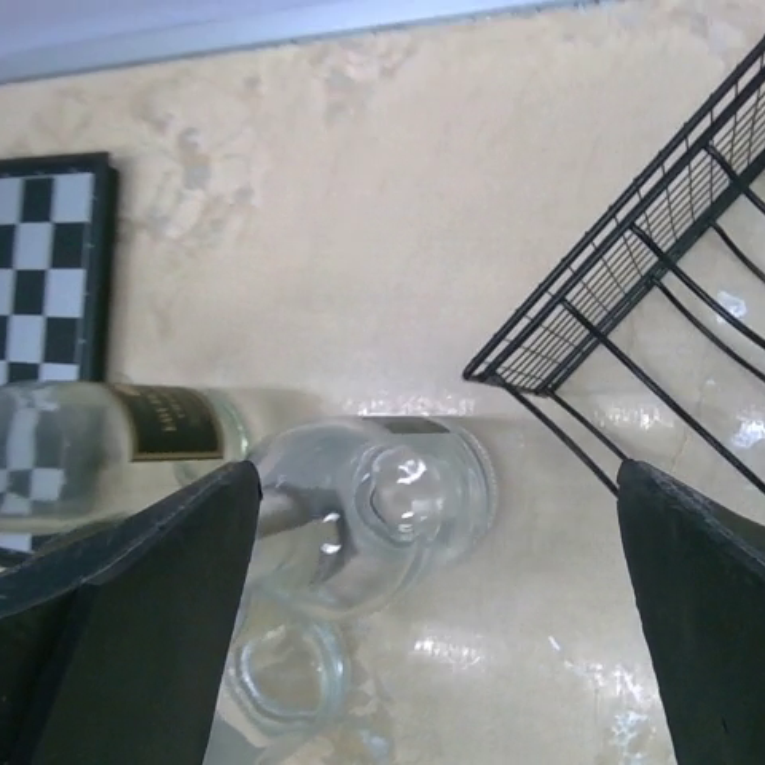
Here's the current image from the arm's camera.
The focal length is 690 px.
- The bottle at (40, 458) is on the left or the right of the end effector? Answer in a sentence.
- The answer is left.
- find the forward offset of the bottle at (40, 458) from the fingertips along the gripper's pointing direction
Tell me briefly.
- 12.0 cm ahead.
